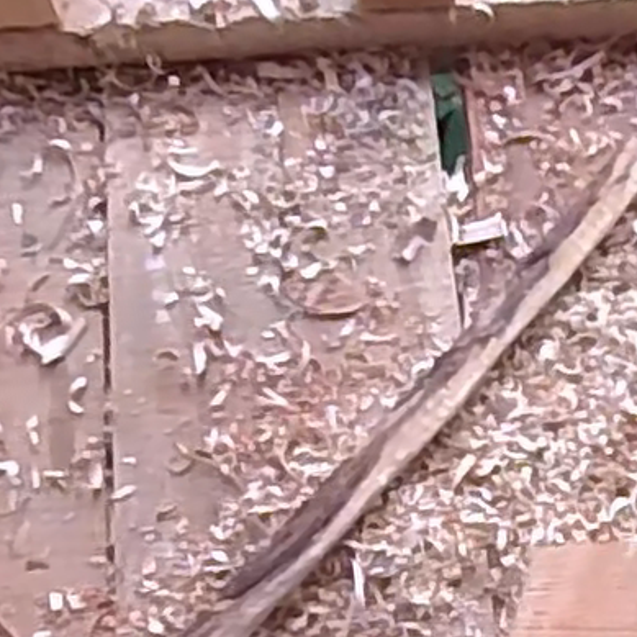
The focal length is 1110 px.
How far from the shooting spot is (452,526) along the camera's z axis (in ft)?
1.679

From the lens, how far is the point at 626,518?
0.510 m

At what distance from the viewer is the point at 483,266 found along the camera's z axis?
22.65 inches

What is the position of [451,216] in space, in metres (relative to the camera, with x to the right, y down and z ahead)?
(0.070, -0.053, 0.583)

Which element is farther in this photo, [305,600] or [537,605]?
[305,600]

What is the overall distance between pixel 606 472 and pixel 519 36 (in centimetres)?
24.1

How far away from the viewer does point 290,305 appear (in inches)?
22.45

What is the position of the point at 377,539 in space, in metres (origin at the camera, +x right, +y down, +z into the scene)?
(0.027, 0.103, 0.510)

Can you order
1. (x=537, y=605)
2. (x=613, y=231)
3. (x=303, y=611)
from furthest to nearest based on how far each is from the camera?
1. (x=613, y=231)
2. (x=303, y=611)
3. (x=537, y=605)

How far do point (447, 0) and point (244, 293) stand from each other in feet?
0.603

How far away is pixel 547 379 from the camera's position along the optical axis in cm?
54.1

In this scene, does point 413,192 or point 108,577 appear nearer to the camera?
point 108,577

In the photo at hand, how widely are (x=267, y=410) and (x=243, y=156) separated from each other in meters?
0.141

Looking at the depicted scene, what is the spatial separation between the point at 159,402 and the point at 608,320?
227mm

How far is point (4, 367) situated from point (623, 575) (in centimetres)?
34.8

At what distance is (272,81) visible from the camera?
0.616 metres

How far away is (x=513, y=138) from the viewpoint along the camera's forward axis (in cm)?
60.0

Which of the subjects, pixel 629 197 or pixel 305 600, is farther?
pixel 629 197

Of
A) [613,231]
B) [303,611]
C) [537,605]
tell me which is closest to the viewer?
[537,605]

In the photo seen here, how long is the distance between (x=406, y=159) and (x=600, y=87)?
0.116 metres

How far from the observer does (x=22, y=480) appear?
1.795ft

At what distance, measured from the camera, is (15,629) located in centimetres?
52.0

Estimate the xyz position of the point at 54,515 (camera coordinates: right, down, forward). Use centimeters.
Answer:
(-12.5, 9.4, 54.0)
